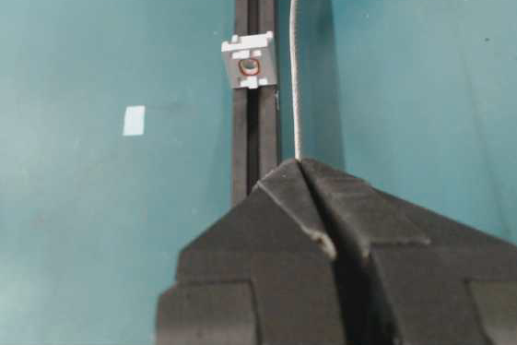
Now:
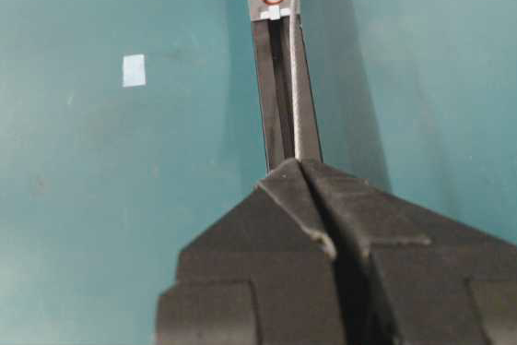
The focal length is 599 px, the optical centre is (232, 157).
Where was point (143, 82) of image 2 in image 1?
[141, 132]
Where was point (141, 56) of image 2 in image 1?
[142, 108]
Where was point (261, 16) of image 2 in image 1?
[241, 84]
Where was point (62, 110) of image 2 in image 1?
[67, 152]
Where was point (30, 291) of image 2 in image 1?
[22, 316]
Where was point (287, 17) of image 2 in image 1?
[264, 87]
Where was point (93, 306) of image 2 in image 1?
[74, 335]
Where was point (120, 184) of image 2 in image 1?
[109, 225]
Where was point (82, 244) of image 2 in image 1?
[70, 278]
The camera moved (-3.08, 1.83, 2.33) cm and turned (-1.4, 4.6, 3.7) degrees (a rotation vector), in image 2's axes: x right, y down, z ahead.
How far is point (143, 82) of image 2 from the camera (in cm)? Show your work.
In image 1: (141, 132)
Lens distortion: small
Without the rotation = (141, 132) rotated by (1.4, -4.6, -3.7) degrees = (89, 124)
Shift in x = 89 − 143 = -54 px
Pixels from centre = 89 − 232 = -143 px
Depth = (focal length × move right − pixels from centre × move ahead) / shift = (599 × (-3.08) − (-143) × 2.33) / (-54) = (-1844.92 − (-333.19)) / (-54) = -1511.73 / (-54) = 28.0 cm
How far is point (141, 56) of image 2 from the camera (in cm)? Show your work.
In image 1: (142, 108)
Lens distortion: small
Without the rotation = (142, 108) rotated by (1.4, -4.6, -3.7) degrees = (88, 100)
Shift in x = 88 − 141 = -53 px
Pixels from centre = 88 − 232 = -144 px
Depth = (focal length × move right − pixels from centre × move ahead) / shift = (599 × (-3.08) − (-144) × 2.33) / (-53) = (-1844.92 − (-335.52)) / (-53) = -1509.4 / (-53) = 28.5 cm
